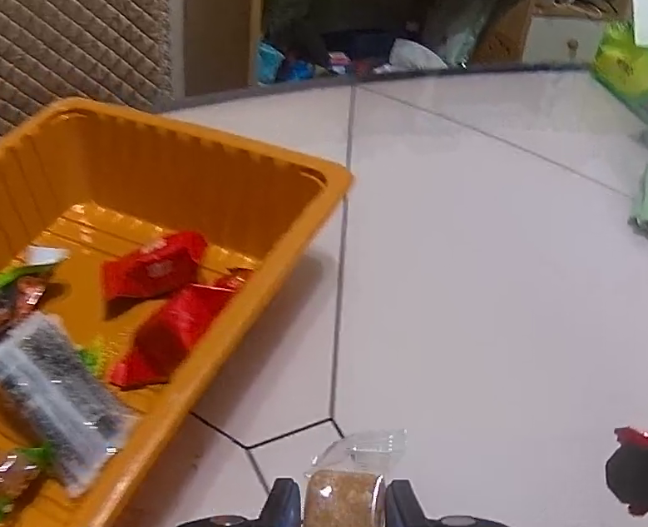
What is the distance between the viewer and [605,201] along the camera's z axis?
19.08 inches

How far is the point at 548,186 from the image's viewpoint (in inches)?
19.31

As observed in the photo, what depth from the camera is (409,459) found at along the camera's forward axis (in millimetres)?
283

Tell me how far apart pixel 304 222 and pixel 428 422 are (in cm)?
11.7

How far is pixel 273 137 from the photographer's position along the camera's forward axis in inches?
19.85

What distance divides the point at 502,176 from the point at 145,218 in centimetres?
28.1

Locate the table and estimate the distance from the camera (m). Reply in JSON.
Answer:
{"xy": [527, 332], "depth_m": 0.357}

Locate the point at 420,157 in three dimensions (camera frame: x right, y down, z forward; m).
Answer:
(0.077, -0.087, 0.499)

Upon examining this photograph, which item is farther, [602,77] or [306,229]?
[602,77]

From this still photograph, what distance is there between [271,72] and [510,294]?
0.81 m

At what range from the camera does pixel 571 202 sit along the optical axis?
18.77 inches

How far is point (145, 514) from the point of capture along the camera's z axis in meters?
0.25

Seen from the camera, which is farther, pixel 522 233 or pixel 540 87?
pixel 540 87

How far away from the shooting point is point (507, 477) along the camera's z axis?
0.28 metres

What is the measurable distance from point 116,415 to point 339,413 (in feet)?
0.36

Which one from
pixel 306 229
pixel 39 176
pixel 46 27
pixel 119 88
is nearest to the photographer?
pixel 306 229

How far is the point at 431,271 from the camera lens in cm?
39.0

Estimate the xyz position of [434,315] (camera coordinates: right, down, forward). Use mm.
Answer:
(65, 30, 361)

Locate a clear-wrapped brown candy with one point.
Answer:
(342,521)
